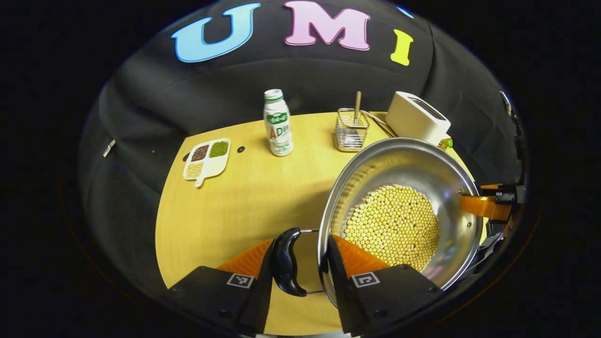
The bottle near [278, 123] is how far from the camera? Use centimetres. 32cm.
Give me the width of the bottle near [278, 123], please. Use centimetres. 6cm.
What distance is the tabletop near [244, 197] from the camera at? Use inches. 14in.
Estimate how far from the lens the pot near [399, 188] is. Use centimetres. 21cm.
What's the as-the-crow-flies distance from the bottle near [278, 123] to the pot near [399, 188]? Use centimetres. 29cm.
